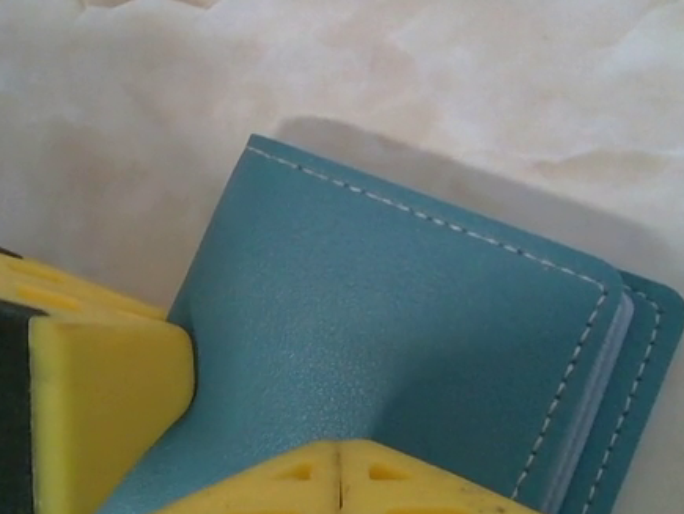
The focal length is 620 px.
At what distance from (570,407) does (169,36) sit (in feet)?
0.37

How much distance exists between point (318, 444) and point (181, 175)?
70 millimetres

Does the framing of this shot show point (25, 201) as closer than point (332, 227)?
No

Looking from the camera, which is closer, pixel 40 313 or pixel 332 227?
pixel 40 313

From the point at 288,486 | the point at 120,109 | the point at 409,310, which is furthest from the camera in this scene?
the point at 120,109

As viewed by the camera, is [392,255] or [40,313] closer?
[40,313]

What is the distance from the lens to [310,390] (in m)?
0.10

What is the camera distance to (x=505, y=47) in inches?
4.58

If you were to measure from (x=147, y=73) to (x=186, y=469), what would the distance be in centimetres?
8.7

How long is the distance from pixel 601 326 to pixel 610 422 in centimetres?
1.6

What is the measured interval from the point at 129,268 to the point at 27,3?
0.252 ft

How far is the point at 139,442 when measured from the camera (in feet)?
0.33

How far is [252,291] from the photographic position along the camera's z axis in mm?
110

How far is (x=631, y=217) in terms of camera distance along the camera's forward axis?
0.11 metres

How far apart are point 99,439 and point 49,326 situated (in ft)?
0.07

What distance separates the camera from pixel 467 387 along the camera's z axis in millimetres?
95

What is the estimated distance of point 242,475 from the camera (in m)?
0.08

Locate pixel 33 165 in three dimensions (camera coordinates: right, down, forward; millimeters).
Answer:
(-74, -22, 146)

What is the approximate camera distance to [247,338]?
11.0cm

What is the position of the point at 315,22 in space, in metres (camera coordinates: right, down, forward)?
(-0.006, -0.049, 0.129)

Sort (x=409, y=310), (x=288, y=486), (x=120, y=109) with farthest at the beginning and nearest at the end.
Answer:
1. (x=120, y=109)
2. (x=409, y=310)
3. (x=288, y=486)

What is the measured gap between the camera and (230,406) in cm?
10.9

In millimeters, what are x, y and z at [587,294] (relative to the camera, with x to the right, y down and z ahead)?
(36, 6, 91)
